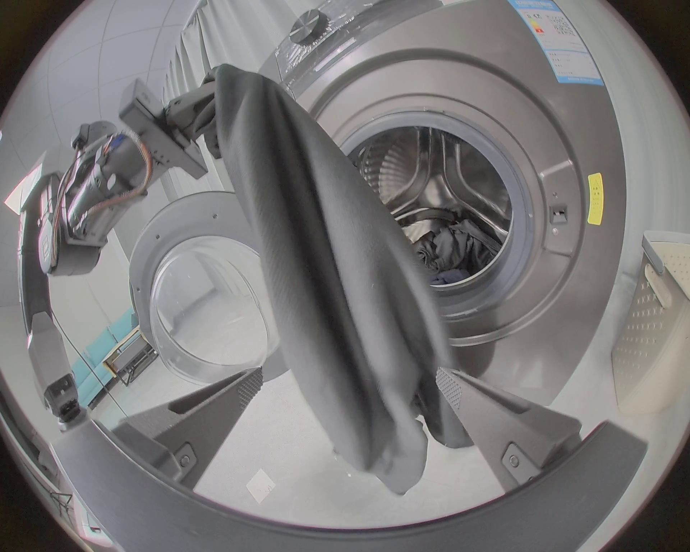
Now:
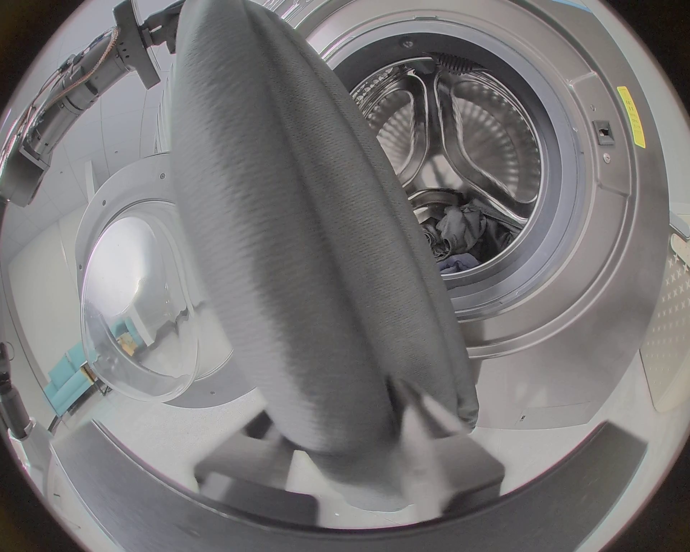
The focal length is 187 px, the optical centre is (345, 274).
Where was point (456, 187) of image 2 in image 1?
[453, 204]
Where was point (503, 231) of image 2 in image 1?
[485, 250]
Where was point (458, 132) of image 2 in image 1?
[456, 162]
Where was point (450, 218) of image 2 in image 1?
[443, 238]
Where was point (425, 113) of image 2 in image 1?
[429, 139]
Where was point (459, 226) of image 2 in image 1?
[448, 248]
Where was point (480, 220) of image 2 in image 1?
[467, 241]
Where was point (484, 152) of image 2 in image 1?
[480, 179]
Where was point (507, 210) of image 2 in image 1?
[494, 225]
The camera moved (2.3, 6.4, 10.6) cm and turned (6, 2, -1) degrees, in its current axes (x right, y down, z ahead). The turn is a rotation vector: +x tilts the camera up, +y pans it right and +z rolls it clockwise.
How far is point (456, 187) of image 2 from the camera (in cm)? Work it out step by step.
In image 1: (453, 204)
Lens distortion: too large to triangulate
Depth by eye: about 35.9 cm
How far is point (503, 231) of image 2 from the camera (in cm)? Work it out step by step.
In image 1: (485, 250)
Lens distortion: too large to triangulate
Depth by eye: about 25.2 cm
